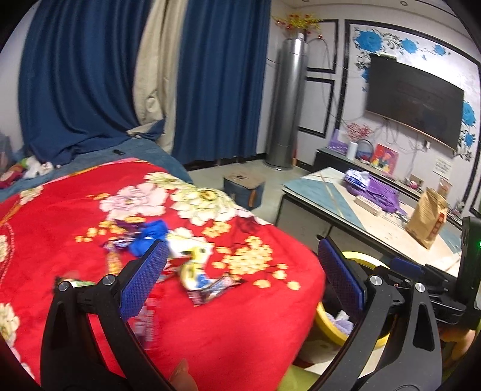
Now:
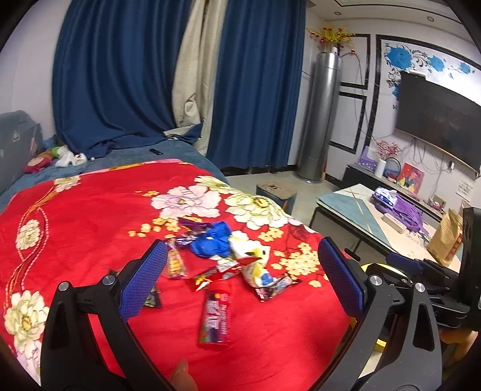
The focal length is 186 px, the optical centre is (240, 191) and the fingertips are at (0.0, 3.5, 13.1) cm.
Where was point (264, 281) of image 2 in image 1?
[199, 283]
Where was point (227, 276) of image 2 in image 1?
[162, 278]
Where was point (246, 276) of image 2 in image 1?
[180, 278]
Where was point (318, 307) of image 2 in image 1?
[266, 311]
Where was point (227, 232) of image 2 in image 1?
[165, 230]
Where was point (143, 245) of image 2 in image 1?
[89, 250]
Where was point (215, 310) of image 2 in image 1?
[140, 315]
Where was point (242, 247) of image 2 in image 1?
[180, 245]
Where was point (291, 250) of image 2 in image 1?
[238, 245]
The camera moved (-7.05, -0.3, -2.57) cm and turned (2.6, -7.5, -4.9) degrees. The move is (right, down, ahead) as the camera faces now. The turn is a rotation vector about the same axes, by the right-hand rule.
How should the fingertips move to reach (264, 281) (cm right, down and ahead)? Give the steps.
In image 1: (199, 283)
Lens distortion: too large to triangulate
Estimated depth: about 24.0 cm
Right of the camera: about 3.4 cm
Down from the camera: about 12.7 cm
Offset = (right, down, depth) - fingertips = (3.4, 12.7, 24.0) - (0.0, 3.5, 13.1) = (3.4, 9.2, 10.9) cm
Between the fingers? no
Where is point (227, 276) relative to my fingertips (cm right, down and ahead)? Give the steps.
In image 1: (162, 278)
Lens distortion: too large to triangulate
Estimated depth: about 24.9 cm
Right of the camera: about -1.8 cm
Down from the camera: about 12.3 cm
Offset = (right, down, depth) - fingertips = (-1.8, 12.3, 24.9) - (0.0, 3.5, 13.1) = (-1.8, 8.8, 11.8) cm
Between the fingers? no
